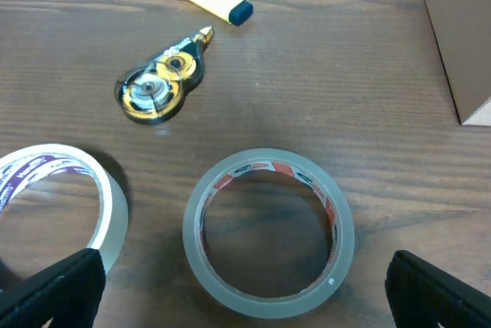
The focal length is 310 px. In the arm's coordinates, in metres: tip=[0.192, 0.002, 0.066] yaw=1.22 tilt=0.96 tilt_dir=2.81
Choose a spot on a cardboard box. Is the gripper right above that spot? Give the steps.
Cardboard box: pixel (485, 17)
Where the gripper would land: (243, 289)
Gap right in the picture ~ 0.149 m
Gap up in the picture ~ 0.149 m
Picture right, in the arm's axes = (cos(yaw), sin(yaw)) = (cos(1.22), sin(1.22)) = (0.344, 0.939)
Picture up, in the arm's axes = (-sin(yaw), cos(yaw)) = (-0.939, 0.344)
Move = gap right * picture right + gap up * picture up = 0.149 * (0.344, 0.939) + 0.149 * (-0.939, 0.344) = (-0.089, 0.191) m
New position = tip + move = (0.192, 0.002) + (-0.089, 0.191) = (0.103, 0.193) m
Distance to move = sqrt((-0.089)**2 + 0.191**2) = 0.211 m
Lined up (within 0.02 m)? 0.211 >= 0.02, so no
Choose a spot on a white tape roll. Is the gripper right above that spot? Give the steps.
White tape roll: pixel (271, 160)
Where the gripper would land: (243, 289)
Gap right in the picture ~ 0.017 m
Gap up in the picture ~ 0.072 m
Picture right, in the arm's axes = (cos(yaw), sin(yaw)) = (cos(1.22), sin(1.22)) = (0.344, 0.939)
Picture up, in the arm's axes = (-sin(yaw), cos(yaw)) = (-0.939, 0.344)
Move = gap right * picture right + gap up * picture up = 0.017 * (0.344, 0.939) + 0.072 * (-0.939, 0.344) = (-0.062, 0.041) m
New position = tip + move = (0.192, 0.002) + (-0.062, 0.041) = (0.130, 0.043) m
Distance to move = sqrt((-0.062)**2 + 0.041**2) = 0.074 m
Lined up (within 0.02 m)? 0.074 >= 0.02, so no
